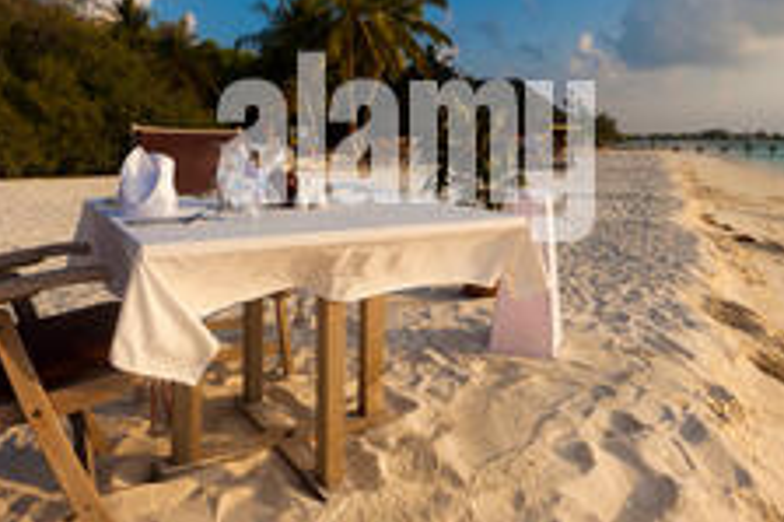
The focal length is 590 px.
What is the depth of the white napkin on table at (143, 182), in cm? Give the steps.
Edges: (141, 146), (141, 218)
Actual size: about 25.2 cm
Apparent size = 218 - 146 = 72 px
Distance = focal length * actual size / apparent size = 590 * 25.2 / 72 = 206.5 cm
